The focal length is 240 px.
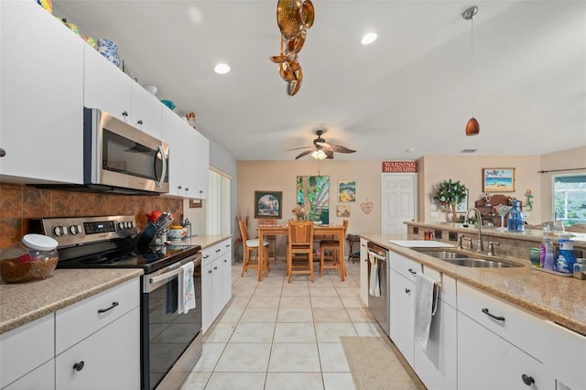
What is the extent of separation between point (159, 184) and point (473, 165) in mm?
6387

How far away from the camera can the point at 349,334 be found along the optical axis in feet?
7.63

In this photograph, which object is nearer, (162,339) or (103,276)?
(103,276)

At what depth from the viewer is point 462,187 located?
5324 millimetres

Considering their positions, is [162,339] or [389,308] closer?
[162,339]

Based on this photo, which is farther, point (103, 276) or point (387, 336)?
point (387, 336)

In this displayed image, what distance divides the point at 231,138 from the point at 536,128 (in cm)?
532

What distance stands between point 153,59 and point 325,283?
360 cm

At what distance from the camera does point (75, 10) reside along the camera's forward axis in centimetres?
154

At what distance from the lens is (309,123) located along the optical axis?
3713 mm

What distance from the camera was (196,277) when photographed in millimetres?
1889

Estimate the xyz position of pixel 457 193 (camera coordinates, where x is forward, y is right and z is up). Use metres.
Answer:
(5.24, 3.56, 0.03)

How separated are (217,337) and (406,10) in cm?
307

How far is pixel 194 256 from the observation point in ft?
6.09

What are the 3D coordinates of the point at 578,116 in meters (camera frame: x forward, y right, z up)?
(3.82, 4.50, 1.24)

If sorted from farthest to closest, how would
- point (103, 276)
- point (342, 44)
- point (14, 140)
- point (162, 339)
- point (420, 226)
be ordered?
point (420, 226)
point (342, 44)
point (162, 339)
point (103, 276)
point (14, 140)

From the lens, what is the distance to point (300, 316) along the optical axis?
2699 mm

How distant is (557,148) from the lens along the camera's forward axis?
200 inches

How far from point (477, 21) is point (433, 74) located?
0.68m

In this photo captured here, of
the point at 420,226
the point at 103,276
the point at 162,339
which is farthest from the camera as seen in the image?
the point at 420,226

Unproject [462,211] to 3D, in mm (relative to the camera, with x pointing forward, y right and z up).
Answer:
(5457, 3831, -361)

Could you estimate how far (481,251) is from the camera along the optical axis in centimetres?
186

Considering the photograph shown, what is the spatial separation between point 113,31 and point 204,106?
131 centimetres
